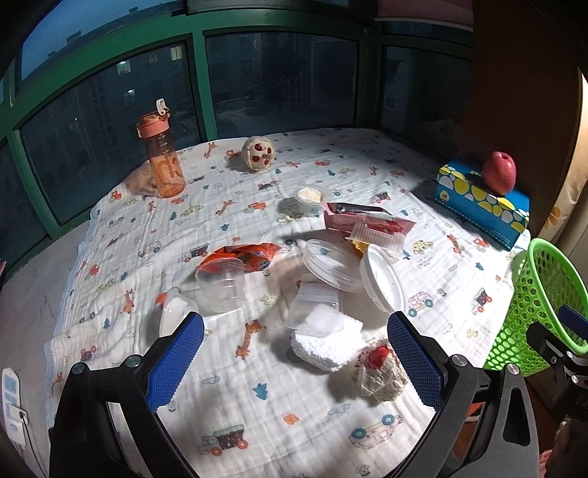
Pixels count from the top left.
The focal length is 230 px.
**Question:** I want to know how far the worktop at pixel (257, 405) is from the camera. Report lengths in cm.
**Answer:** ~18.9 cm

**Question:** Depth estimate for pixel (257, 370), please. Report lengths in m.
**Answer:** ~0.218 m

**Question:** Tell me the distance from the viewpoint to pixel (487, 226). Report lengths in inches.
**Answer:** ~13.2 in

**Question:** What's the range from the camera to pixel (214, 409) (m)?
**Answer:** ~0.183 m

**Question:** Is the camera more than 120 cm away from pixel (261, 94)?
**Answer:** no

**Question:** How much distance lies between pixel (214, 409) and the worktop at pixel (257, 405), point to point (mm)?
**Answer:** ~48 mm

